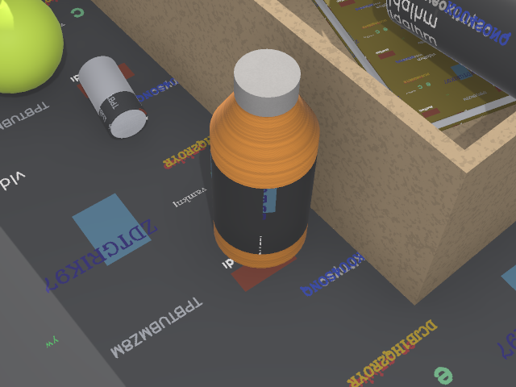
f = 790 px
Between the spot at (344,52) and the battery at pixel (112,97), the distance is 0.163 m.
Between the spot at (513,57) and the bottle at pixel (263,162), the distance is 0.168 m.
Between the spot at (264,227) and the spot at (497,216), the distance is 0.127 m.
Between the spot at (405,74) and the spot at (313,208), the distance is 0.114 m.
